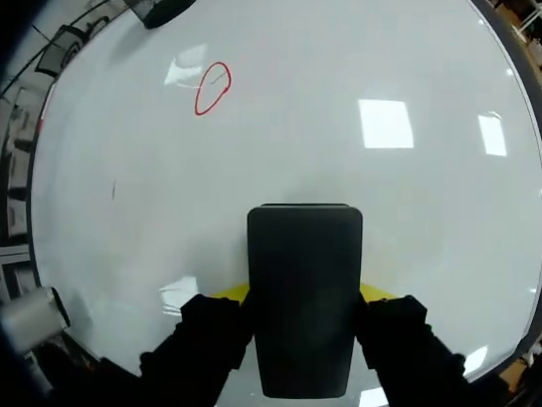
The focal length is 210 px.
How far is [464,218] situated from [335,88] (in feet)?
0.419

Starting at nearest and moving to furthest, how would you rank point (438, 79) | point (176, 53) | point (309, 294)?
point (309, 294)
point (438, 79)
point (176, 53)

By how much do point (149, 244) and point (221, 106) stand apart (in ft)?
0.369

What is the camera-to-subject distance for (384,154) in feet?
0.364

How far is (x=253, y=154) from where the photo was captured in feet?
0.412

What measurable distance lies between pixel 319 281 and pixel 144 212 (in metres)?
0.134

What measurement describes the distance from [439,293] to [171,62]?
0.938ft

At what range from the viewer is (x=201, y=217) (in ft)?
0.430

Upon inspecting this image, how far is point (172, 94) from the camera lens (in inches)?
5.51

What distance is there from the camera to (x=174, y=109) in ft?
0.454

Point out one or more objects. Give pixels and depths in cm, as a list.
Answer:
- eraser [304,250]: 8.2 cm

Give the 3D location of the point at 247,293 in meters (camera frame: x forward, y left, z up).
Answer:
(0.095, 0.013, -0.043)

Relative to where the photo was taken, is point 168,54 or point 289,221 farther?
point 168,54

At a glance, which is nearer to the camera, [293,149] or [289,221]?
[289,221]

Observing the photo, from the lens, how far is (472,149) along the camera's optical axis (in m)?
0.097

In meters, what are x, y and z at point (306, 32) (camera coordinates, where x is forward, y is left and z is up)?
(0.122, -0.022, 0.134)

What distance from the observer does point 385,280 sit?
10.9 cm

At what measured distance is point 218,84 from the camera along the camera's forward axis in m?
0.132
